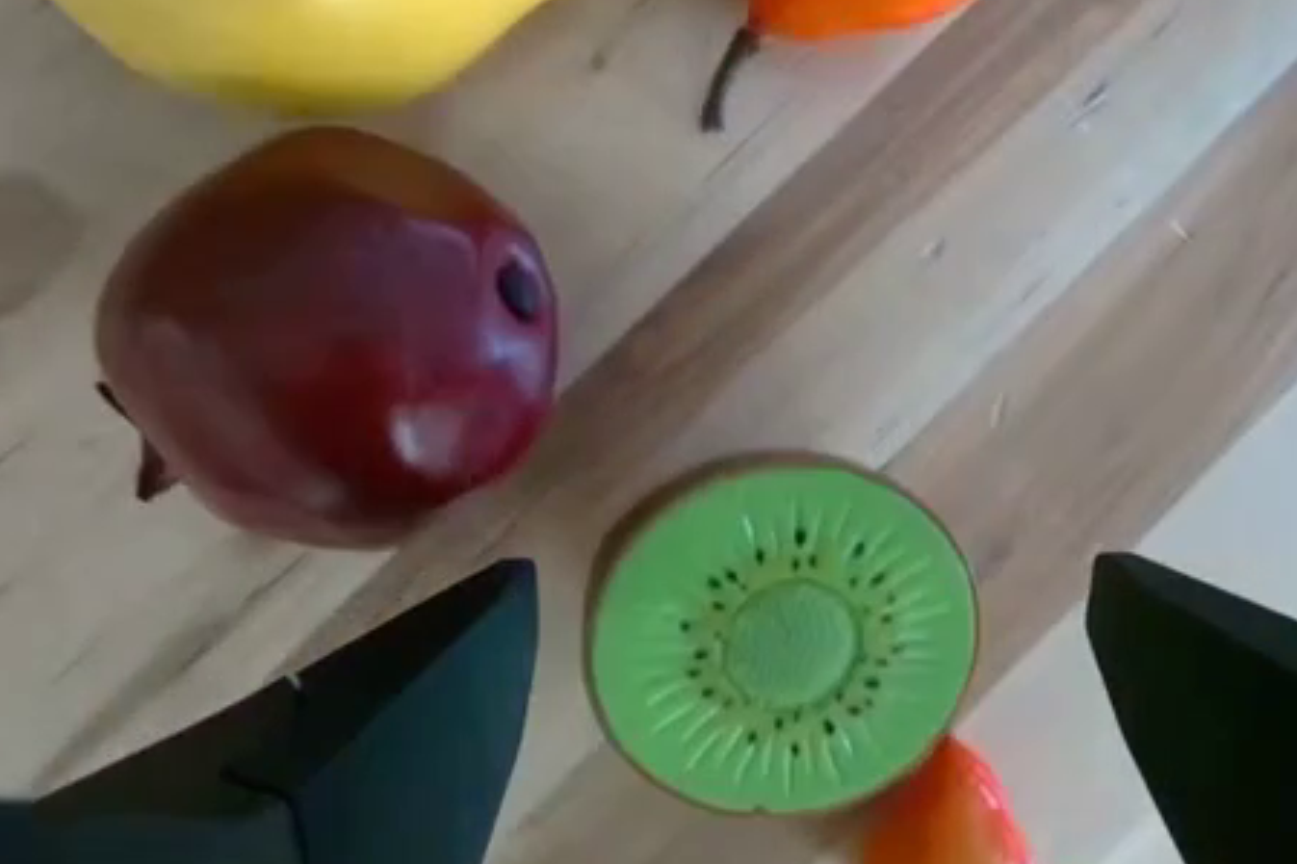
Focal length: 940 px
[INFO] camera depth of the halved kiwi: 4.6 inches
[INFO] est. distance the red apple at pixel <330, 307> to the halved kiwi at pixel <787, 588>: 2.4 inches
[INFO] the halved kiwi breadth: 2.0 inches
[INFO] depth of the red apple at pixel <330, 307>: 3.6 inches
